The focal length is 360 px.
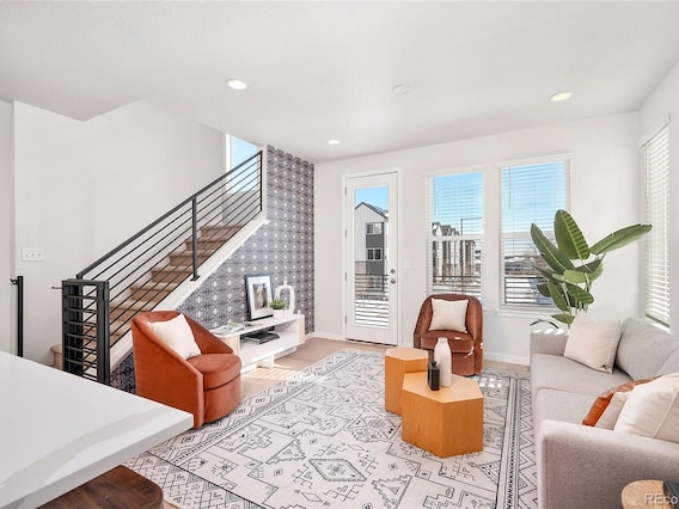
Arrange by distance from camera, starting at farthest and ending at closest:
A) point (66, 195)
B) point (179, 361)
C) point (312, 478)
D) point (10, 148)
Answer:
1. point (66, 195)
2. point (10, 148)
3. point (179, 361)
4. point (312, 478)

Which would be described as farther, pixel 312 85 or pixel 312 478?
pixel 312 85

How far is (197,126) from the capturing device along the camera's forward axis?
5.39 m

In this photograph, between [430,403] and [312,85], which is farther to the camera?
[312,85]

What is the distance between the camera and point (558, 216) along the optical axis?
10.2ft

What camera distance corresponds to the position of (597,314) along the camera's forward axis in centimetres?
370

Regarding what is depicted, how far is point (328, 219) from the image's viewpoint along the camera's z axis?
5.36m

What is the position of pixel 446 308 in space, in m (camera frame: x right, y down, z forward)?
(1.17, 0.59, 3.94)

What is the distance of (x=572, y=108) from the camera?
3.44m

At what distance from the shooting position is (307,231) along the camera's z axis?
211 inches

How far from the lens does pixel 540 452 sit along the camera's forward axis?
1352mm

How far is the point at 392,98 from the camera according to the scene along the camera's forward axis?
3.20m

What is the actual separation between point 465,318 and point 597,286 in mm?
1346

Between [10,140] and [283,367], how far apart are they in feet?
10.9

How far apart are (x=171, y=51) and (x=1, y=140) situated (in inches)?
78.3

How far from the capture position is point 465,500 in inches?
71.2

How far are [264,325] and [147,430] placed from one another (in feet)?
10.8

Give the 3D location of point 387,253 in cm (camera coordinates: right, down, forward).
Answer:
(66, -1, 494)

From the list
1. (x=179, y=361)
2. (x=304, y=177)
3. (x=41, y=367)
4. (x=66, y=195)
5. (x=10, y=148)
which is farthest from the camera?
(x=304, y=177)

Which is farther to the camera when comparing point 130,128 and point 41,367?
point 130,128

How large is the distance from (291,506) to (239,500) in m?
0.27

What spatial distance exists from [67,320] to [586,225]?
16.1 ft

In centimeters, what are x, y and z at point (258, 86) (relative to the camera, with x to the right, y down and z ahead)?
(-66, -138, 296)
